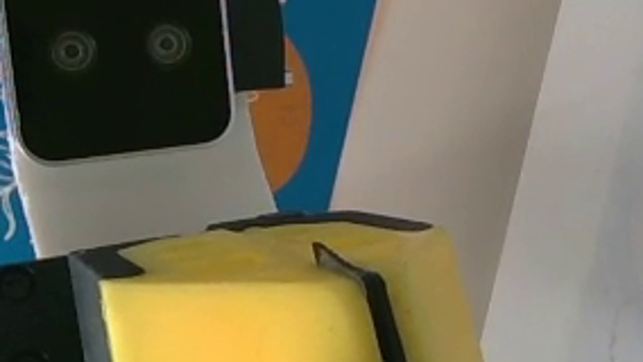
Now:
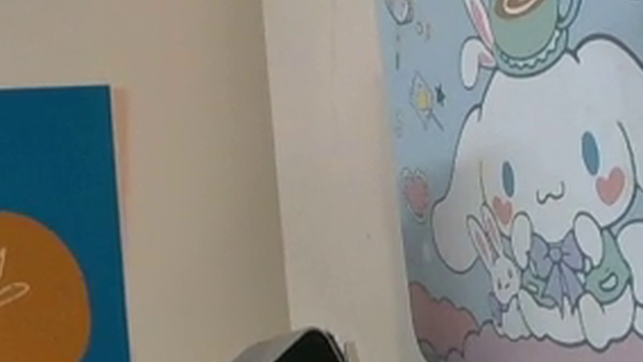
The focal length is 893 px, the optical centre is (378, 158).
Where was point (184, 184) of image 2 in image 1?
[436, 45]
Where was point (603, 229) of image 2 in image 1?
out of view
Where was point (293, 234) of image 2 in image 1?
[547, 131]
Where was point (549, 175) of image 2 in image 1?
out of view
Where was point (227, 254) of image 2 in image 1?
[455, 129]
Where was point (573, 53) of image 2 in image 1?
out of view
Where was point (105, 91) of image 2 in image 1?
out of view
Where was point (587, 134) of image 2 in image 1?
out of view
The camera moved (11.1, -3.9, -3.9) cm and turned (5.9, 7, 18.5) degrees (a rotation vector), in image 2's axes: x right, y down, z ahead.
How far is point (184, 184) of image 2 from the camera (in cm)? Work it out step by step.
Same point in image 1: (436, 45)
Lens distortion: small
With the camera's turn undone = (436, 45) rotated by (-5.9, -7, -18.5) degrees = (305, 141)
Shift in x = 305 - 184 = 121 px
Pixels from centre = 305 - 378 = -73 px
Depth = (focal length × move right - pixels from centre × move ahead) / shift = (893 × 11.1 - (-73) × (-3.9)) / 121 = (9912.3 - 284.7) / 121 = 9627.6 / 121 = 79.6 cm
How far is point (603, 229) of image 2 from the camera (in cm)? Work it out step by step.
Same point in image 1: out of view, so can't triangulate
Depth ≈ 18.0 cm
